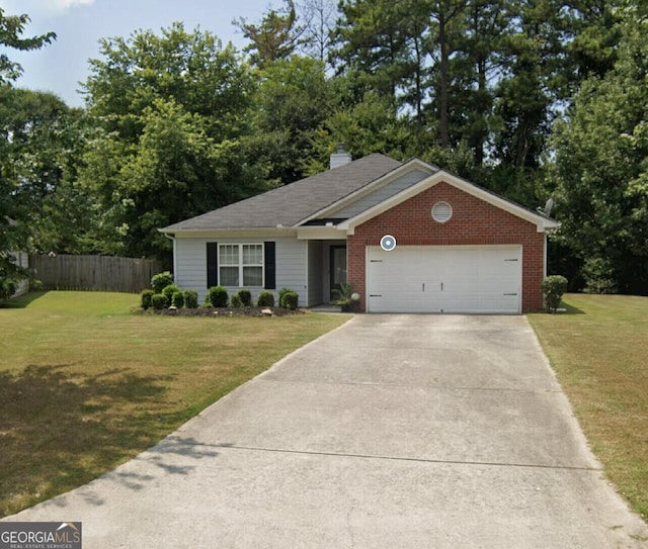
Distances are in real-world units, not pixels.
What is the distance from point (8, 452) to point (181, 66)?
110ft

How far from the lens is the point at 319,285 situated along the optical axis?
2119 cm

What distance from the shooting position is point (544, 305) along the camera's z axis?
57.7ft

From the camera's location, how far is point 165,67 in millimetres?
35500

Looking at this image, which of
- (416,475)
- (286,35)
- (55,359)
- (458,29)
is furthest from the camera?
(286,35)

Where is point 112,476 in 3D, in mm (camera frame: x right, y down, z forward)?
(-1701, 1632, 5027)

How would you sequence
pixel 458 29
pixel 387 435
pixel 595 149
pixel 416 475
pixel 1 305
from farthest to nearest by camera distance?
pixel 458 29, pixel 595 149, pixel 1 305, pixel 387 435, pixel 416 475

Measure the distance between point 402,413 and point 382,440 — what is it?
1025 millimetres

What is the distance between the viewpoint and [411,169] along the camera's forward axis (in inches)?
830

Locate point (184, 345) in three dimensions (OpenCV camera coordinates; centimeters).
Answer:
(-264, 134, 1182)

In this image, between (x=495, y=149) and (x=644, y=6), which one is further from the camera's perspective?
(x=495, y=149)

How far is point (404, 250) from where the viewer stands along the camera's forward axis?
1834 centimetres

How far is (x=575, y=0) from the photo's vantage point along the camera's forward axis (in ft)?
116

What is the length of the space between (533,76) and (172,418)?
3384 centimetres

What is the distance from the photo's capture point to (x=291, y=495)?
15.5 ft

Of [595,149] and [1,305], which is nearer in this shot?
[1,305]

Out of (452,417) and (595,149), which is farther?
(595,149)

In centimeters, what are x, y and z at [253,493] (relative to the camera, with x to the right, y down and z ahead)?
(-54, 167, 475)

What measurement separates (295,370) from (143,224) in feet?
75.3

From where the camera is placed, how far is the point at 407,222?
59.6ft

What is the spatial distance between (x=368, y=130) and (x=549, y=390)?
28.5 metres

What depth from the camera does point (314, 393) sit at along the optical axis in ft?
26.0

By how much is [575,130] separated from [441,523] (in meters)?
26.9
